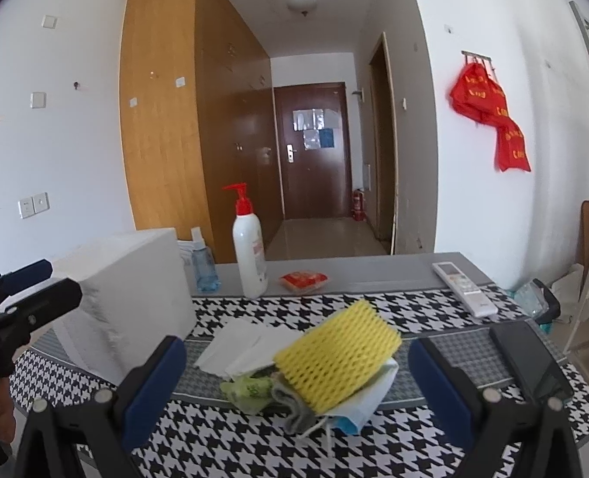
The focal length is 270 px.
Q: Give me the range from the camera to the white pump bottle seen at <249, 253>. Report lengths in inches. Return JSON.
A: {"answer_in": 17.3}
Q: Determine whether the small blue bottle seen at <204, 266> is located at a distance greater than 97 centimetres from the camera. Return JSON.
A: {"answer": false}
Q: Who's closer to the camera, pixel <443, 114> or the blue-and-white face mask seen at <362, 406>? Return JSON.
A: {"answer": "blue-and-white face mask seen at <362, 406>"}
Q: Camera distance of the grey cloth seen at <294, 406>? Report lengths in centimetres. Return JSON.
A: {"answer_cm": 19.6}
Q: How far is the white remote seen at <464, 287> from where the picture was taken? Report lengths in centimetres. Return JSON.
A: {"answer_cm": 38.2}
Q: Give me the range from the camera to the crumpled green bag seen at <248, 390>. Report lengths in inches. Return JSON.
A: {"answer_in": 8.8}
